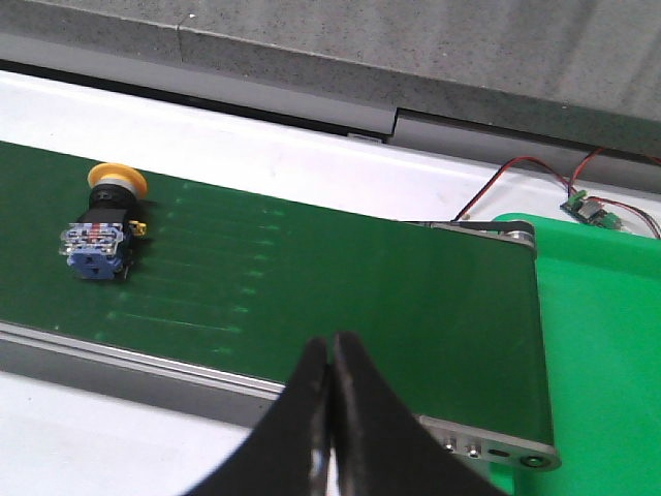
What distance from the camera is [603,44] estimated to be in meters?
0.56

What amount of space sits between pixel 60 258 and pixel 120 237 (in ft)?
0.17

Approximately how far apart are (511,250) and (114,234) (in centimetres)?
27.3

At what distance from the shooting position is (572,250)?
45.4cm

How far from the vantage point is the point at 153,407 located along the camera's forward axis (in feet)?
1.13

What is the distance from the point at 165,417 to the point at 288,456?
1.005 ft

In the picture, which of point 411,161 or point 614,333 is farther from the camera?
point 411,161

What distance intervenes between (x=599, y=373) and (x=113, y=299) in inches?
13.79

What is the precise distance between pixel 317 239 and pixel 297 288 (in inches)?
1.81

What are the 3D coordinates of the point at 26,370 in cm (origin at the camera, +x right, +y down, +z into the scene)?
(-20.1, 9.0, 34.3)

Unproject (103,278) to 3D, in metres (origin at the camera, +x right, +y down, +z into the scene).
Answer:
(-0.141, 0.027, 0.323)

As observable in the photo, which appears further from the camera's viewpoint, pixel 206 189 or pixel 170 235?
pixel 206 189

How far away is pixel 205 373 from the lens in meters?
0.29

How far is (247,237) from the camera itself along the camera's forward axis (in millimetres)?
361

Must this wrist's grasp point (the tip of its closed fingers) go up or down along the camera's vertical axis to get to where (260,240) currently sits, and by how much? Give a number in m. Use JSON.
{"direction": "up", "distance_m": 0.029}

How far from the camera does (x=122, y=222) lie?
0.33 meters

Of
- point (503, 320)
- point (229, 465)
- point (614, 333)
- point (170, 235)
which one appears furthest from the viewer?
point (614, 333)

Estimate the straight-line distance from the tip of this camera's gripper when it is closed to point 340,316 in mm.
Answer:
208

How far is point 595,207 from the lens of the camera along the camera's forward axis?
503mm

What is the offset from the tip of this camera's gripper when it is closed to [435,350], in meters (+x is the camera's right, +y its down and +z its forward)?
(0.063, 0.038, 0.196)

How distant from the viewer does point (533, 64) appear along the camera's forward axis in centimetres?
51.8

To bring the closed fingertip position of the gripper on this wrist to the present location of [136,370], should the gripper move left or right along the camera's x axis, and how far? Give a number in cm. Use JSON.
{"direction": "left", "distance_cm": 11.6}

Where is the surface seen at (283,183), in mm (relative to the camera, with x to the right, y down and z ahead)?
(-43, -52, 501)

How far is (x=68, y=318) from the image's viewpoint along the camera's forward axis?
1.005 feet

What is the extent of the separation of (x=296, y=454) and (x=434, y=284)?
0.29 metres

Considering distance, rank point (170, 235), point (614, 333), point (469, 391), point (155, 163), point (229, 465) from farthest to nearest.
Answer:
point (155, 163) > point (614, 333) > point (170, 235) > point (469, 391) > point (229, 465)

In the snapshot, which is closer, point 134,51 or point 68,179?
point 68,179
